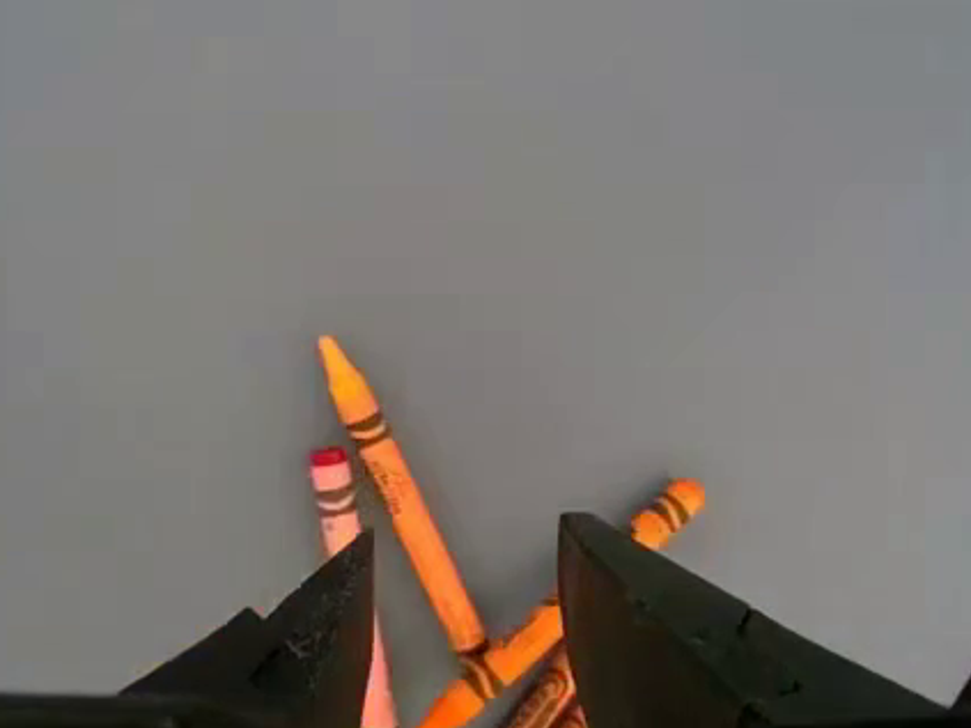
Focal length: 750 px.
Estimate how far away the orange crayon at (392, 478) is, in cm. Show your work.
True size: about 8.7 cm
Opposite edges: (324, 339), (475, 648)
Apparent size = sqrt((475 - 324)^2 + (648 - 339)^2) = 344 px
Distance from the camera = focal length * true size / apparent size = 750 * 8.7 / 344 = 19.0 cm
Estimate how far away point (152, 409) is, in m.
0.181
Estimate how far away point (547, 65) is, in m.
0.186
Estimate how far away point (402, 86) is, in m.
0.181
